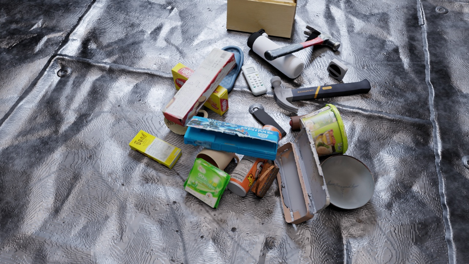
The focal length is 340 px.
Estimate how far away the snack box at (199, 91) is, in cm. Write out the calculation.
Opposite edges: (228, 51), (171, 121)
True size across the view ≈ 26.2 cm
Size in the image = √((228 − 171)² + (121 − 51)²) = 90 px
Depth = focal length × true size / size in the image = 340 × 26.2 / 90 = 99.0 cm
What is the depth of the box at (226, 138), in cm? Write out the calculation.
Opposite edges: (187, 129), (278, 147)
True size across the view ≈ 24.5 cm
Size in the image = √((278 − 187)² + (147 − 129)²) = 93 px
Depth = focal length × true size / size in the image = 340 × 24.5 / 93 = 89.6 cm
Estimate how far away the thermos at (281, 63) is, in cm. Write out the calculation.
Opposite edges: (251, 34), (300, 74)
True size across the view ≈ 21.9 cm
Size in the image = √((300 − 251)² + (74 − 34)²) = 63 px
Depth = focal length × true size / size in the image = 340 × 21.9 / 63 = 118.2 cm
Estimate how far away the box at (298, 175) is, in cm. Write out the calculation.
Opposite edges: (288, 142), (309, 219)
True size across the view ≈ 20.3 cm
Size in the image = √((309 − 288)² + (219 − 142)²) = 80 px
Depth = focal length × true size / size in the image = 340 × 20.3 / 80 = 86.3 cm
